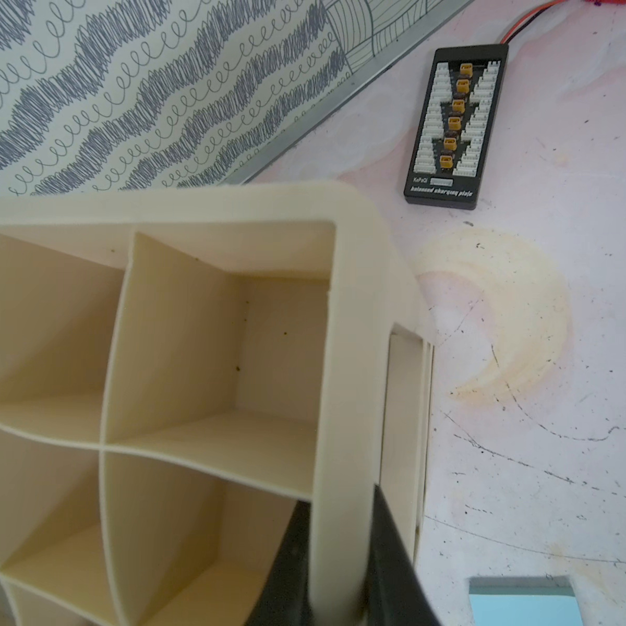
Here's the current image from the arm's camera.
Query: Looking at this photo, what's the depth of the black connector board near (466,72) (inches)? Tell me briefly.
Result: From the lens, the black connector board near (466,72) is about 13.1 in away.
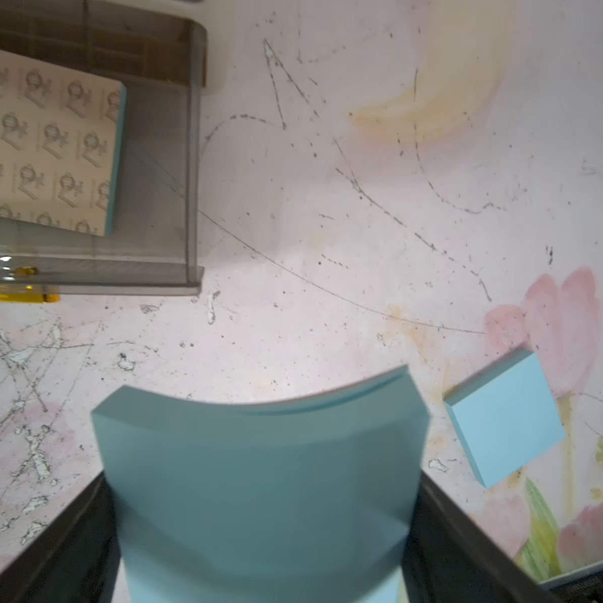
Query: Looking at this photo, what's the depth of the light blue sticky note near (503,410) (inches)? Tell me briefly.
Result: From the lens, the light blue sticky note near (503,410) is about 10.2 in away.
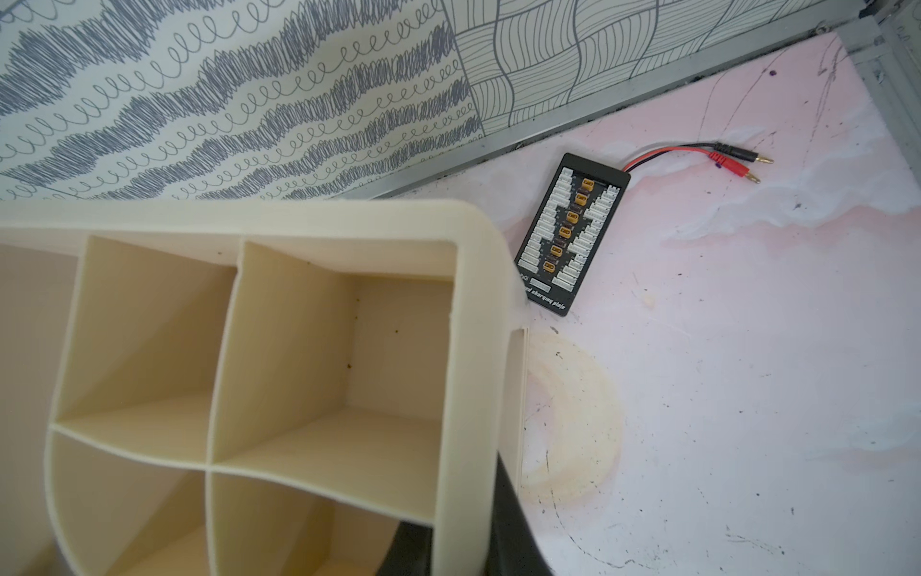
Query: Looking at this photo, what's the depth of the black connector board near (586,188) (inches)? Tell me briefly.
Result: From the lens, the black connector board near (586,188) is about 12.6 in away.
